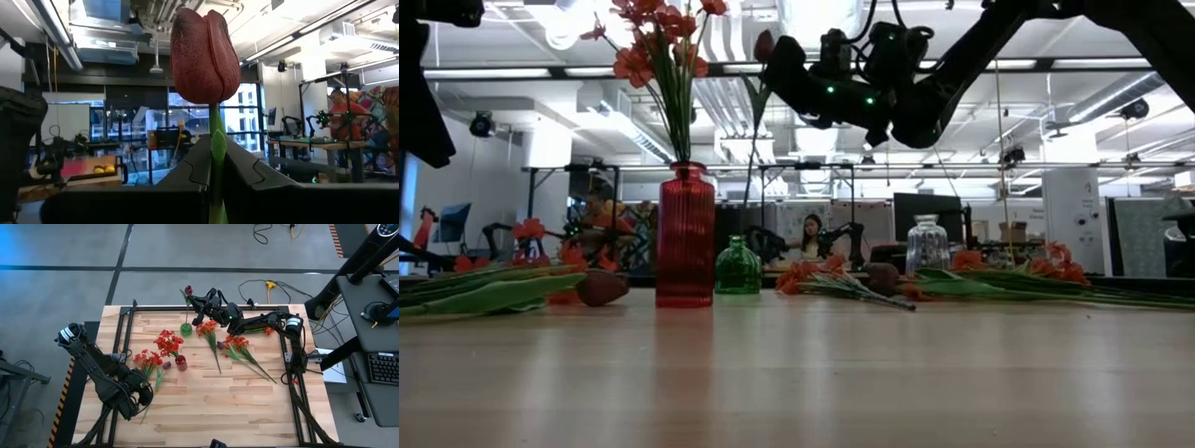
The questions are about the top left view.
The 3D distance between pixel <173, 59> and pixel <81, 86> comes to 4.80 metres.
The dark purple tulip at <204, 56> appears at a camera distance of 0.10 metres.
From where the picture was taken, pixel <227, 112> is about 5.07 metres away.
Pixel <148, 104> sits 4.54 metres from the camera.
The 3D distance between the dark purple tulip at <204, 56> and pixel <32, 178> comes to 1.64 metres.
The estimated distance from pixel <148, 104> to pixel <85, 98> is 1.31 metres.
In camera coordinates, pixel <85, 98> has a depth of 4.20 metres.
